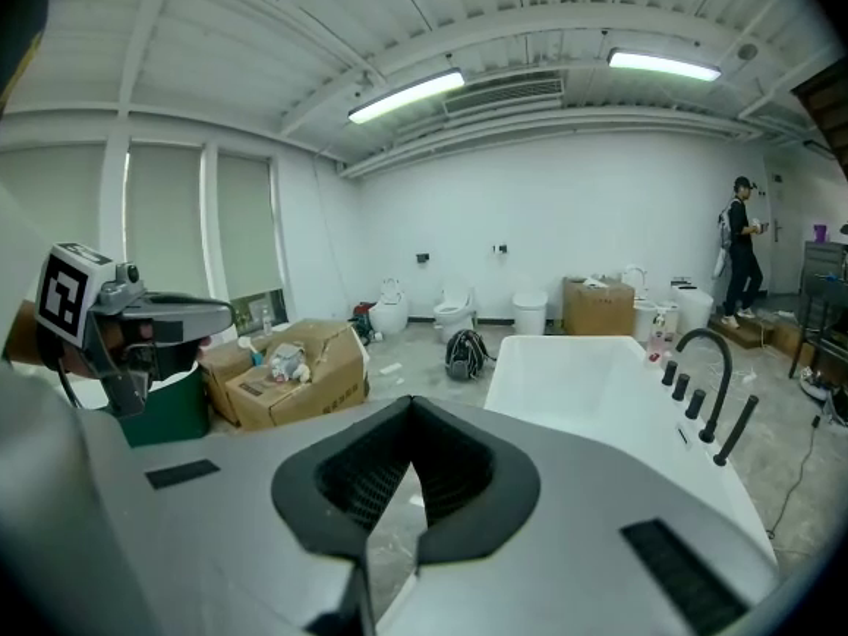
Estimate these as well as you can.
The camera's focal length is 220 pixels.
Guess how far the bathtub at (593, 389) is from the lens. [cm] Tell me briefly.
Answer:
Roughly 100 centimetres from the viewpoint.
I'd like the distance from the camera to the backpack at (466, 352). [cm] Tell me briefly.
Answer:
182 centimetres from the camera.
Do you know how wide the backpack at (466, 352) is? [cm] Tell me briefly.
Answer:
41 centimetres
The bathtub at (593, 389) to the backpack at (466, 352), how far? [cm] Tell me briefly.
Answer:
approx 101 centimetres
